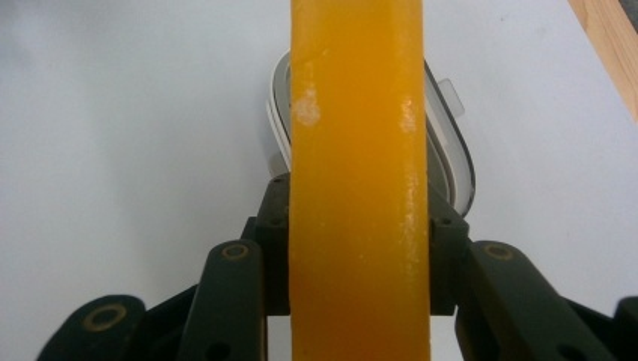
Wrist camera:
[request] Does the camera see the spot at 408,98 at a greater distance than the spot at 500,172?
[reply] No
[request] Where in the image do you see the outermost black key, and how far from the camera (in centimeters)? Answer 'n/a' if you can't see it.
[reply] n/a
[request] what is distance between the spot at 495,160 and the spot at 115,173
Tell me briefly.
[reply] 25.7 centimetres or so.
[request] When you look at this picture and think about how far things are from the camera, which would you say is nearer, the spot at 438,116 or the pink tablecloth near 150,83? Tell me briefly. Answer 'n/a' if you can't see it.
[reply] n/a
